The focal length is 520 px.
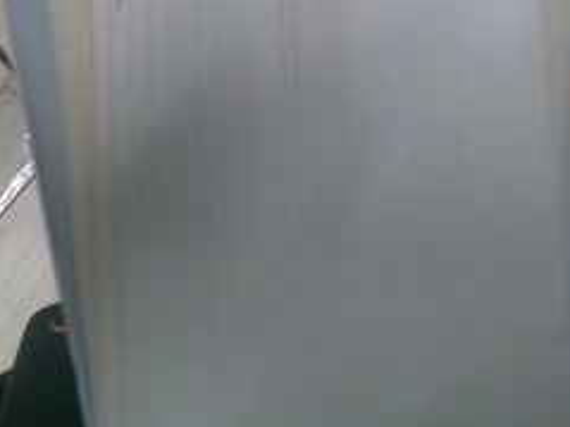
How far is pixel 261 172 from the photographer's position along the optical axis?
5.6 centimetres

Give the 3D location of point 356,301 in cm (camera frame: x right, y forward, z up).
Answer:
(0.8, 5.9, -1.0)

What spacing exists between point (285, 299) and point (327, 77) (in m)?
0.024

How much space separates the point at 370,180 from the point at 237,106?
16 millimetres

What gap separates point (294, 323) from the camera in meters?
0.058

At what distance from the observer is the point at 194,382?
57 mm

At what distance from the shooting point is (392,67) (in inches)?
2.24

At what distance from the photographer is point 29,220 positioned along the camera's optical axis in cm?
27.1

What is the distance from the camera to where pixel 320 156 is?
57 millimetres

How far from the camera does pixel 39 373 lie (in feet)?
0.231

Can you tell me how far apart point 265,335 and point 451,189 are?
0.026 metres

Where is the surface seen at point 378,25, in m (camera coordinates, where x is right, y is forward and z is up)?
(0.009, 0.056, 0.020)

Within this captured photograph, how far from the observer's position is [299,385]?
2.33 inches

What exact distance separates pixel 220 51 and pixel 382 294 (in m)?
0.032

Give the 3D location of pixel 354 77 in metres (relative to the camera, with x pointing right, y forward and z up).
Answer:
(0.007, 0.056, 0.014)

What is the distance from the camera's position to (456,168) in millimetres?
59
